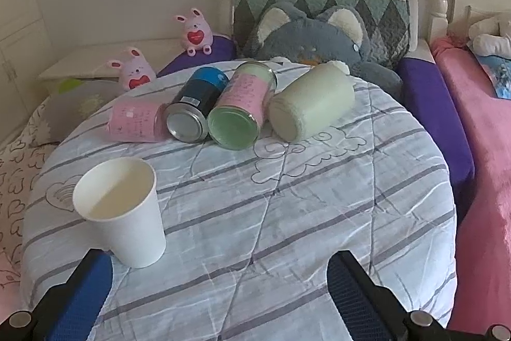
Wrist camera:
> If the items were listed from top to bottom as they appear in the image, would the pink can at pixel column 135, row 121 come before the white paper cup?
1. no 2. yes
2. yes
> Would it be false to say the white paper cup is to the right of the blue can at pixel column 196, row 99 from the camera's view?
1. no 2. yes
2. yes
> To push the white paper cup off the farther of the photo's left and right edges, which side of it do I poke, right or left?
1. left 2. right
1. left
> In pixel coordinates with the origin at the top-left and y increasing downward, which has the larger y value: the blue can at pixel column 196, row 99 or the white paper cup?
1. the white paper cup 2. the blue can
1. the white paper cup
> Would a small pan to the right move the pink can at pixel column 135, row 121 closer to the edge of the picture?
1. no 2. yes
2. yes
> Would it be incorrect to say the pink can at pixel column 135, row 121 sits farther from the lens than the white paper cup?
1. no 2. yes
1. no
